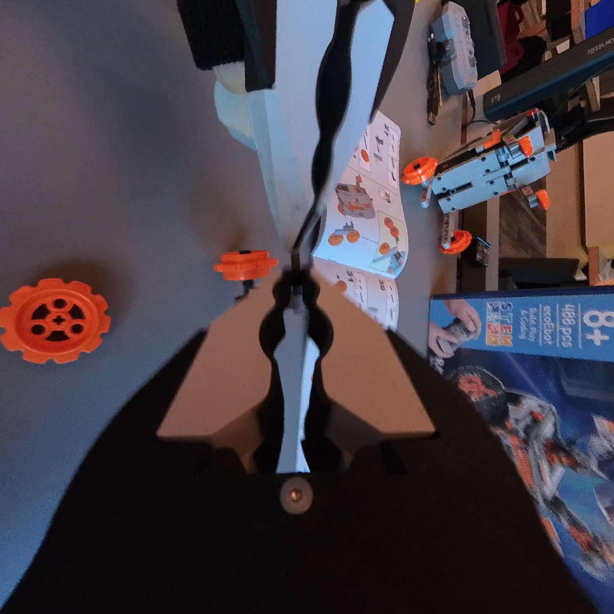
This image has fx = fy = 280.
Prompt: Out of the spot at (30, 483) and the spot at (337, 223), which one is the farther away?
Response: Probably the spot at (337, 223).

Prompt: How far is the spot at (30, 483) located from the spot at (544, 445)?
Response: Around 37.3 centimeters, point to point.

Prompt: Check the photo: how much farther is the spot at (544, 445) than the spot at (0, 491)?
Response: 14.4 centimeters, approximately.

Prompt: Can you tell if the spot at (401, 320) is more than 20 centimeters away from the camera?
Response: Yes.

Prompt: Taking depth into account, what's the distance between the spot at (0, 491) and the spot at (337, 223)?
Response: Best guess: 25.1 centimeters.

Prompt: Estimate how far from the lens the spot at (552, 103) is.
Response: 212.5 centimeters or so.

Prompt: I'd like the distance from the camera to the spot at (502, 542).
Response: Depth: 4.7 centimeters.

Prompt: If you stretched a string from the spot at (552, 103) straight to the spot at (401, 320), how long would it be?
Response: Approximately 294.6 centimeters.

